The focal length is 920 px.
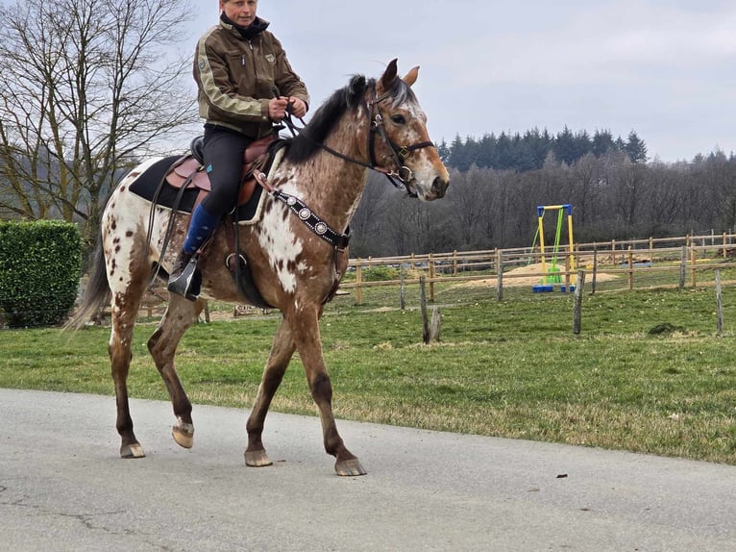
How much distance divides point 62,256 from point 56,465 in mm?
23180

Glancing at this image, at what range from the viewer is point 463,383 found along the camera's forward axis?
41.3 feet

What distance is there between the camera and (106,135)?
36562mm

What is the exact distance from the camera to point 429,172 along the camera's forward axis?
5969 mm

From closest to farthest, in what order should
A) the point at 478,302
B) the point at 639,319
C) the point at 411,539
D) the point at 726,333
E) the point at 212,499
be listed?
the point at 411,539 → the point at 212,499 → the point at 726,333 → the point at 639,319 → the point at 478,302

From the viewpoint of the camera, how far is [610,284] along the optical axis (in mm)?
37719

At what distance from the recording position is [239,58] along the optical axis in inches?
274

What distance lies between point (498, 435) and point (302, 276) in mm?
2557

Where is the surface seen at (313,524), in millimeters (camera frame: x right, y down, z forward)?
(-284, 1301, 4812)

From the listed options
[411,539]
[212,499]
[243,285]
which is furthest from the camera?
[243,285]

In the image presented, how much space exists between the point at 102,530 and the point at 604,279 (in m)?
37.8

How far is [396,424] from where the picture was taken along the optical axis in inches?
334

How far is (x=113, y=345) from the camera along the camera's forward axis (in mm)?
7633

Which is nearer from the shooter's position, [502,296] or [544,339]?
[544,339]

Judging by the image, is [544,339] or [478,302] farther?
[478,302]

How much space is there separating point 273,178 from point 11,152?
3331 cm

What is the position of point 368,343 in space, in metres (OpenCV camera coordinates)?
(0.01, 1.57, 21.27)

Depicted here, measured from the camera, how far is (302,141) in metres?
6.72

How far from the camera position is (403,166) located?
6.15 meters

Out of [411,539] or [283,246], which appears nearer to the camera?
[411,539]

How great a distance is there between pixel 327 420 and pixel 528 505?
5.16 ft

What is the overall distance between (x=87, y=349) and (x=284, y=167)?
15.2 metres

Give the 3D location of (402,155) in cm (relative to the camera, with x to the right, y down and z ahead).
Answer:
(23, -81, 616)
